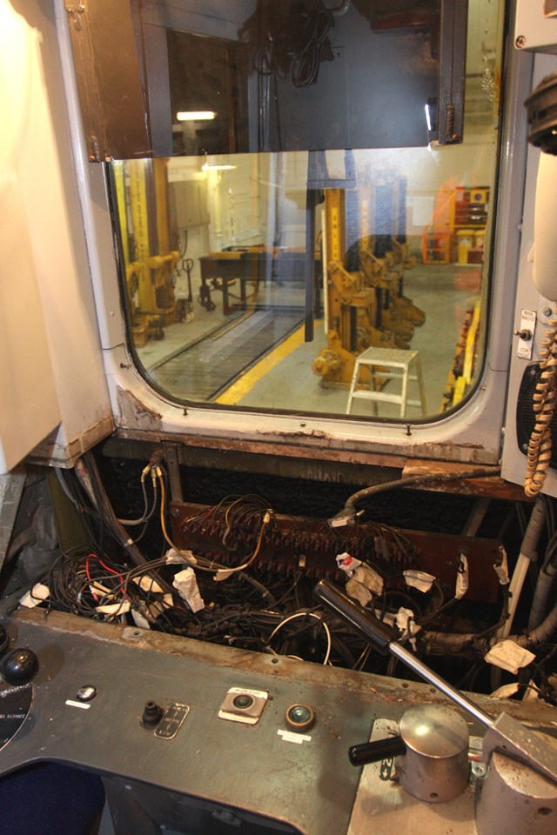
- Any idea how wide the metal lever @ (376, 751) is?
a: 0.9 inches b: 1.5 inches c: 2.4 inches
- a: 0.9 inches
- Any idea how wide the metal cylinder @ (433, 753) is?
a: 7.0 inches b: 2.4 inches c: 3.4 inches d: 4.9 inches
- c: 3.4 inches
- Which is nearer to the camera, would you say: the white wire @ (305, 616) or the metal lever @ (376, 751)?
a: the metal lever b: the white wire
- a: the metal lever
